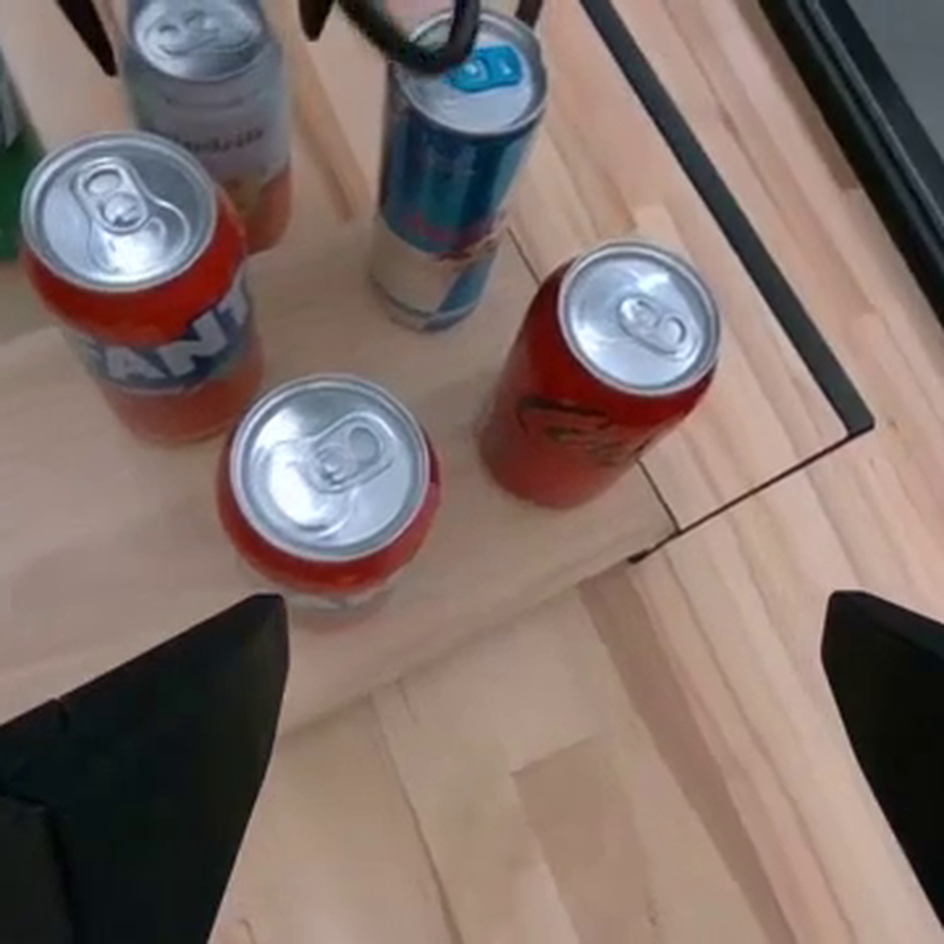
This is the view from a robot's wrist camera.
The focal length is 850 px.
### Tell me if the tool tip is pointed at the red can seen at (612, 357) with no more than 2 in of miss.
Yes

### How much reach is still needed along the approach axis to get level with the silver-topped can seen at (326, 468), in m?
0.128 m along the approach axis.

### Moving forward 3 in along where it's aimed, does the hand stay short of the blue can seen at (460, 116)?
Yes

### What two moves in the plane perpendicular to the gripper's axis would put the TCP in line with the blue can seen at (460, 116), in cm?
In the gripper frame, pointing the fingers straight at the blue can seen at (460, 116) calls for a shift of 2.0 cm to the left and 6.8 cm up.

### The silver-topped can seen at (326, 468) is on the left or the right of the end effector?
Left, as far as I can tell.

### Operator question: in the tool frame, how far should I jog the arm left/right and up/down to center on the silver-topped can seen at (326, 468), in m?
Shift 0.056 m to the left and 0.026 m down.

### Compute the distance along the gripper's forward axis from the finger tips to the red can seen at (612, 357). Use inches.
6.5 in along the approach axis.

